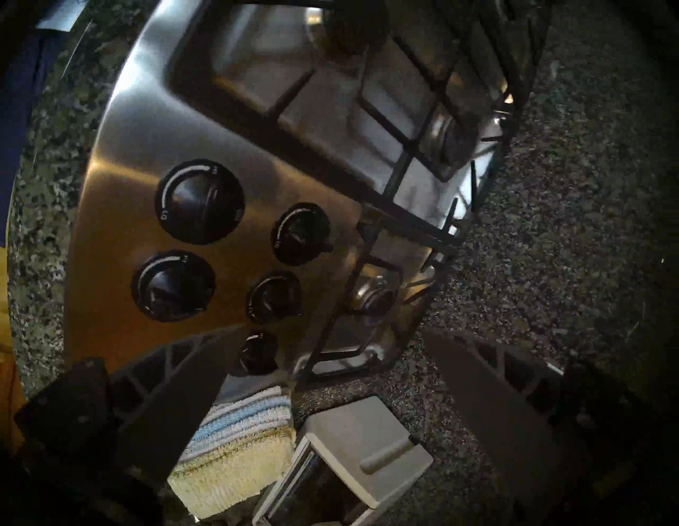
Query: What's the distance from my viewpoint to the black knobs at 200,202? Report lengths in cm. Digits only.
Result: 19.2
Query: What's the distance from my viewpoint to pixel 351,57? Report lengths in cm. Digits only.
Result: 23.3
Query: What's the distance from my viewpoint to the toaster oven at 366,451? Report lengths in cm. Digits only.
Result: 41.3
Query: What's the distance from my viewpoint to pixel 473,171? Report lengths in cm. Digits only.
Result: 40.0
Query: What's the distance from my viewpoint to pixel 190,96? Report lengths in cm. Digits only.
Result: 14.5
